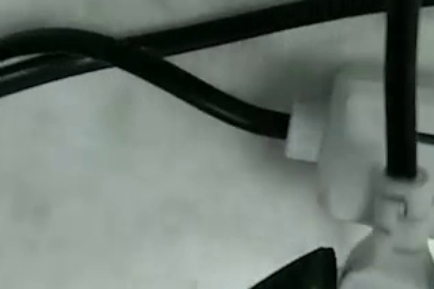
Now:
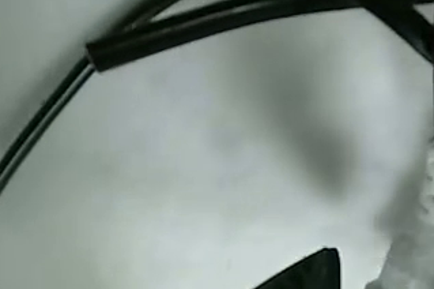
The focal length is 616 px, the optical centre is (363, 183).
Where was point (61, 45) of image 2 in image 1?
out of view
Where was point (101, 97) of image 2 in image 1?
out of view
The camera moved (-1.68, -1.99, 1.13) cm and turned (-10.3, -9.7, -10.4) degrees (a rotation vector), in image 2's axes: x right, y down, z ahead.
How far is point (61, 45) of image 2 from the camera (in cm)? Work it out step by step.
In image 1: out of view, so can't triangulate
Depth by eye ≈ 11.5 cm
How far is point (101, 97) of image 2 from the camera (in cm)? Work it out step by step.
In image 1: out of view, so can't triangulate
Depth by eye ≈ 12.0 cm
